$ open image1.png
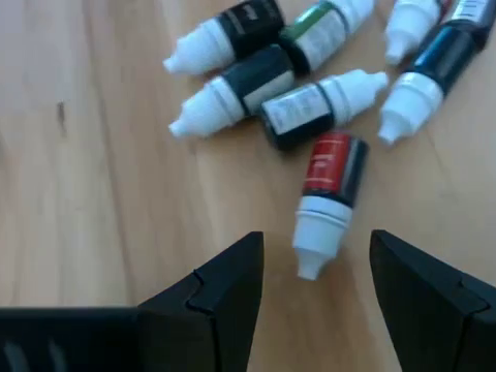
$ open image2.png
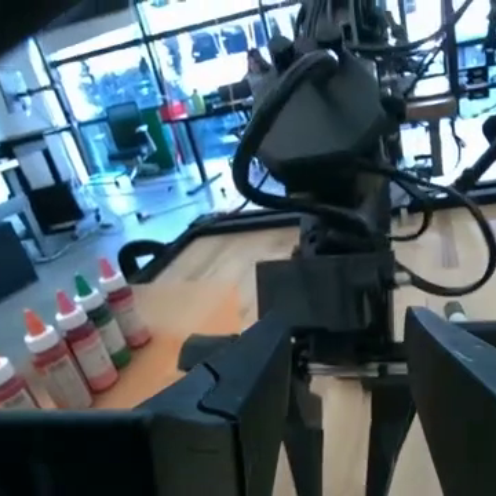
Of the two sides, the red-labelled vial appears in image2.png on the left.
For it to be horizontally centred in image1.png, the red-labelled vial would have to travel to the left.
